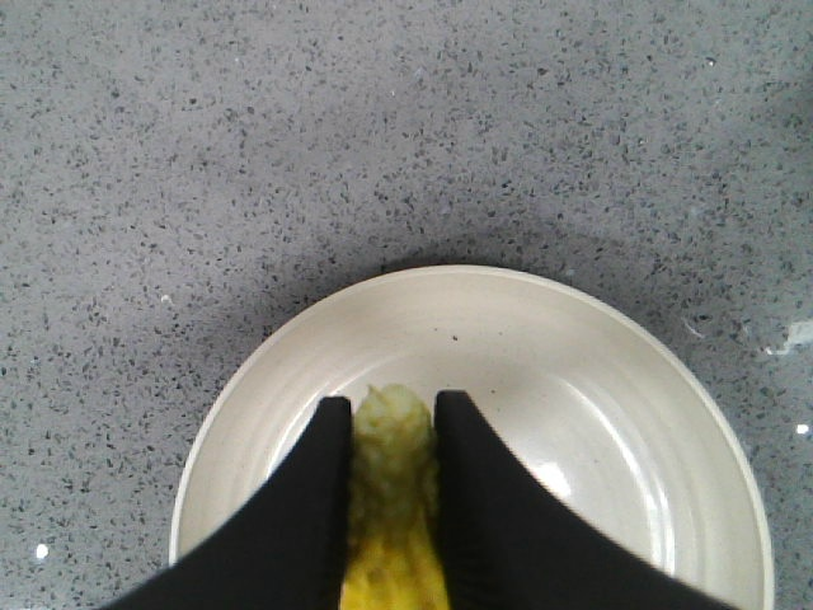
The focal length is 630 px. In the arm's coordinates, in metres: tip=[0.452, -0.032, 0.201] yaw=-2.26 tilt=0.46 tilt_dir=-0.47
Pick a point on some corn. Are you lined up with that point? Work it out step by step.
Corn: pixel (394, 572)
Spot straight below the gripper: (392, 436)
Error right in the picture ≈ 0.002 m
Error up in the picture ≈ -0.018 m
Picture right, in the arm's axes = (cos(yaw), sin(yaw)) = (cos(-2.26), sin(-2.26)) = (-0.636, -0.772)
Picture up, in the arm's axes = (-sin(yaw), cos(yaw)) = (0.772, -0.636)
Move = error right · picture right + error up · picture up = 0.002 · (-0.636, -0.772) + (-0.018) · (0.772, -0.636) = (-0.015, 0.010) m
New position = tip + move = (0.452, -0.032) + (-0.015, 0.010) = (0.437, -0.022) m
Length of the move = √((-0.015)² + 0.010²) = 0.018 m
Lined up (within 0.02 m)? 0.018 < 0.02, so yes
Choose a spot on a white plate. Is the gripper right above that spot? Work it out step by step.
White plate: pixel (605, 416)
Spot straight below the gripper: (392, 436)
Error right in the picture ≈ 0.068 m
Error up in the picture ≈ -0.012 m, after correcting for the viewing angle (in raw pixels, the point is above the landing spot)
Picture right, in the arm's axes = (cos(yaw), sin(yaw)) = (cos(-2.26), sin(-2.26)) = (-0.636, -0.772)
Picture up, in the arm's axes = (-sin(yaw), cos(yaw)) = (0.772, -0.636)
Move = error right · picture right + error up · picture up = 0.068 · (-0.636, -0.772) + (-0.012) · (0.772, -0.636) = (-0.053, -0.045) m
New position = tip + move = (0.452, -0.032) + (-0.053, -0.045) = (0.399, -0.077) m
Length of the move = √((-0.053)² + (-0.045)²) = 0.070 m
Lined up (within 0.02 m)? 0.070 ≥ 0.02, so no
